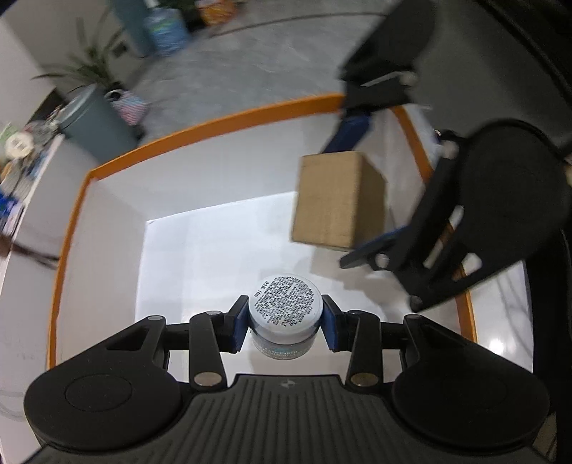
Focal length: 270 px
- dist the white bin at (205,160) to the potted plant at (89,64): 60.1 inches
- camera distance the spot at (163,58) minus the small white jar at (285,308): 58.4 inches
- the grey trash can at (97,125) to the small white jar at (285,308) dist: 48.0 inches
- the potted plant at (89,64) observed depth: 36.5 inches
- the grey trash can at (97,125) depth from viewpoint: 33.8 inches
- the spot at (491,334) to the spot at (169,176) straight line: 13.2 inches
